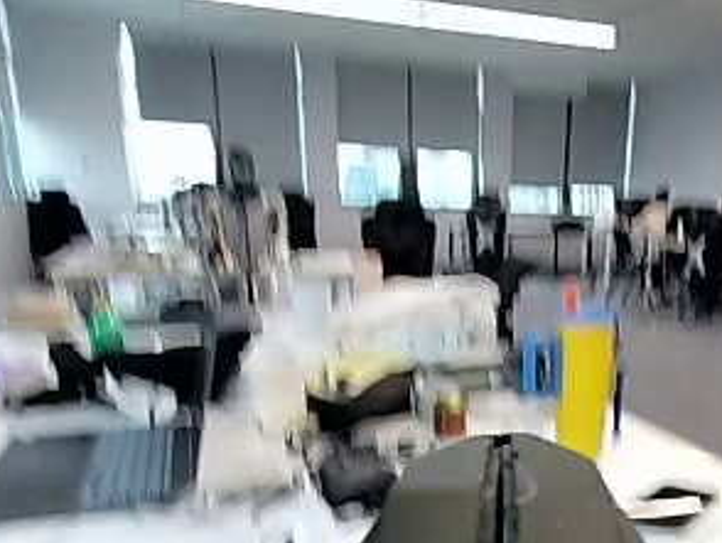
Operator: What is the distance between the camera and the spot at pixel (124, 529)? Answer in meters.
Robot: 0.823m.
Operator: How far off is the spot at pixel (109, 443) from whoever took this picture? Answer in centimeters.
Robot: 108.3cm.
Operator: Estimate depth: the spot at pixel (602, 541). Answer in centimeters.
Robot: 6.6cm.
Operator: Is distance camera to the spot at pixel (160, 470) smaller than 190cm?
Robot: Yes.
